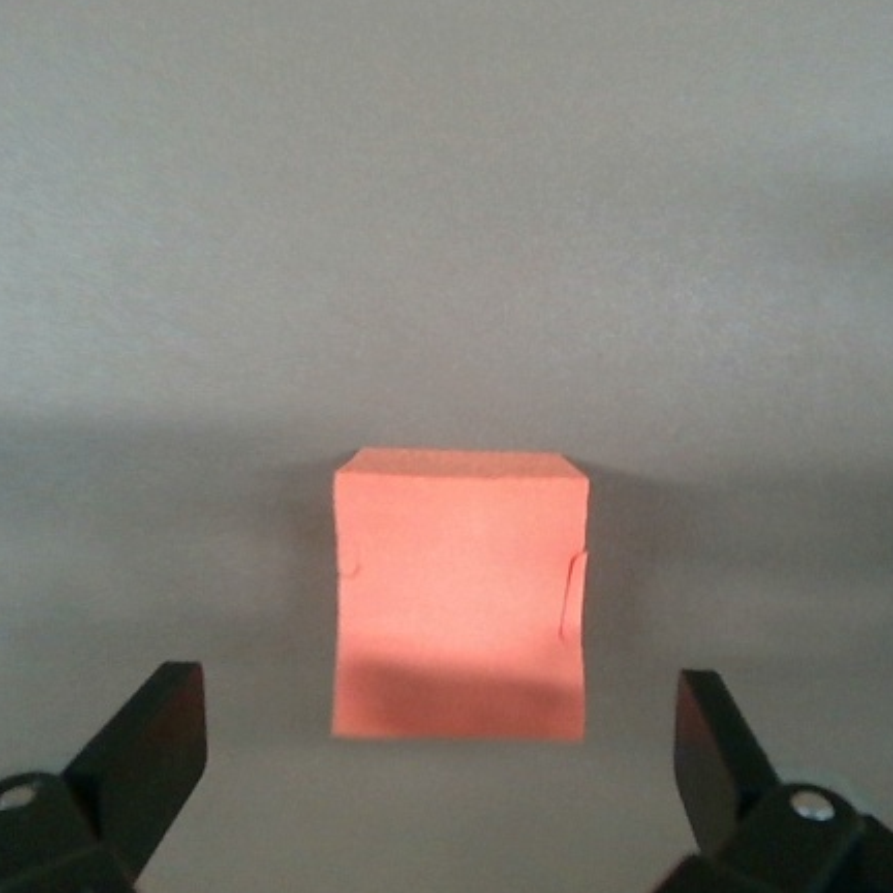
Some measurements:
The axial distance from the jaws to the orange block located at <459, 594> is 2 cm.
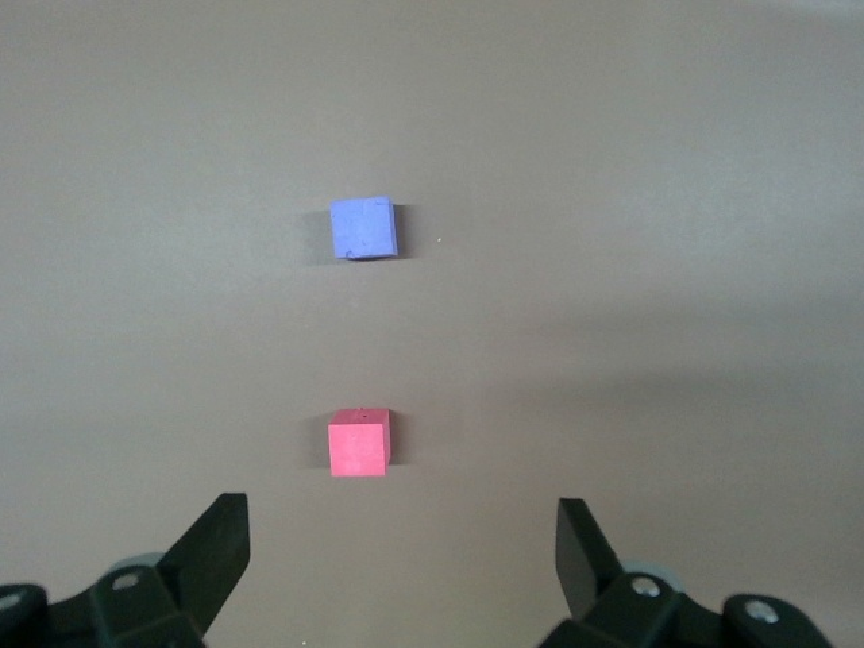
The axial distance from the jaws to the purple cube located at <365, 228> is 39 cm.
